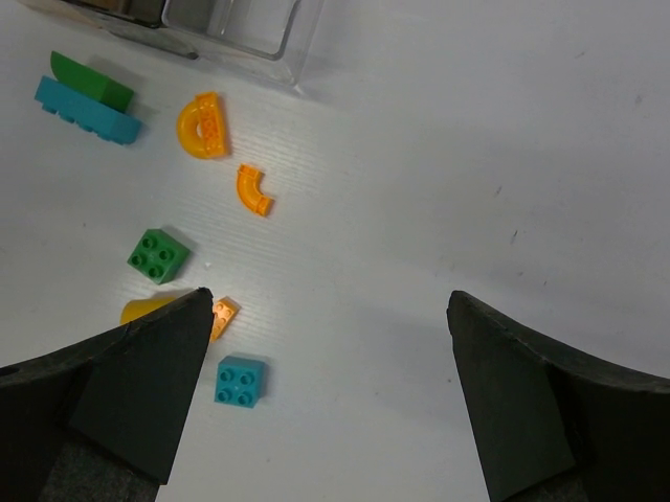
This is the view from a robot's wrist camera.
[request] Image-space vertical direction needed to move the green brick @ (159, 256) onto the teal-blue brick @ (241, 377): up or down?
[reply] Down
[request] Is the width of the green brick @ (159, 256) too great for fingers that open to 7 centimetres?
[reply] No
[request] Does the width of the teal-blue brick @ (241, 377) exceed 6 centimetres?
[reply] No
